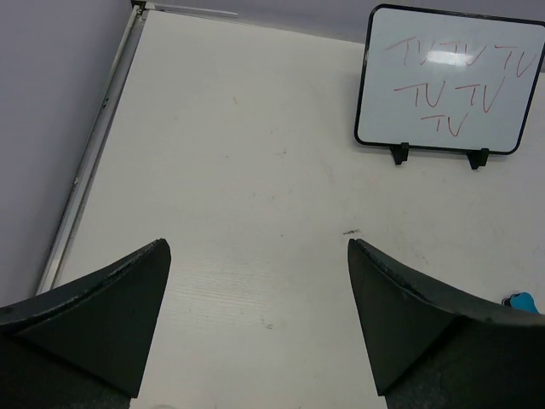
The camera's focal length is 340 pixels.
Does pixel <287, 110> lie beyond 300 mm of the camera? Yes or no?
yes
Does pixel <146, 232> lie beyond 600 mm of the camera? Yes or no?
no
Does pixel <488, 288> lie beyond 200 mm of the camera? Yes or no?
yes
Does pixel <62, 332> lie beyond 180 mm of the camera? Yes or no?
no
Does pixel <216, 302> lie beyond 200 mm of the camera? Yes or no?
yes
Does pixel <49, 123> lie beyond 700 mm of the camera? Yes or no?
no
